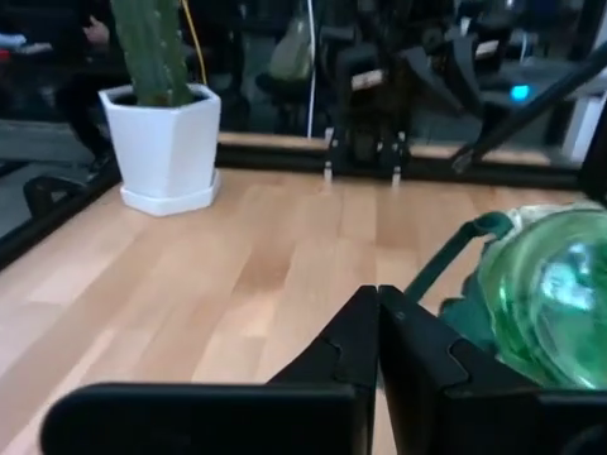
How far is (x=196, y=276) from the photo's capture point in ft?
1.45

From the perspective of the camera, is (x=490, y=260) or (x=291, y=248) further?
(x=291, y=248)

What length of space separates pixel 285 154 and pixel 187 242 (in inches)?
10.87

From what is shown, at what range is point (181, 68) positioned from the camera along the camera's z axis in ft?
1.71

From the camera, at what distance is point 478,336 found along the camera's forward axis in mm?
151

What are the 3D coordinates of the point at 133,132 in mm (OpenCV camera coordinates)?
(-198, -112, 496)

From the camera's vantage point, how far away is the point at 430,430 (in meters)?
0.06

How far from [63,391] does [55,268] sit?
0.18m

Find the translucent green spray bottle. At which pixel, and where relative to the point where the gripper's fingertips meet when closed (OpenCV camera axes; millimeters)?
(598, 297), offset (98, 8, 44)

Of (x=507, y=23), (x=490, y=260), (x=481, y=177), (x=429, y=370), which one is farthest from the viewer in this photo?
(x=481, y=177)

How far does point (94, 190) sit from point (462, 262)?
0.50 meters

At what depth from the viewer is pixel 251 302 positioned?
1.323ft

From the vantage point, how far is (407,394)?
0.07m

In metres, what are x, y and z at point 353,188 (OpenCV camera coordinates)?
(0.079, -0.060, 0.636)

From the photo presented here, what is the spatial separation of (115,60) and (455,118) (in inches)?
79.45

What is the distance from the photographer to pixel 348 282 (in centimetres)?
43.1

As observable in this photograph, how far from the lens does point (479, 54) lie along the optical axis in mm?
412

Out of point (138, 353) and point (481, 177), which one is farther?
point (481, 177)
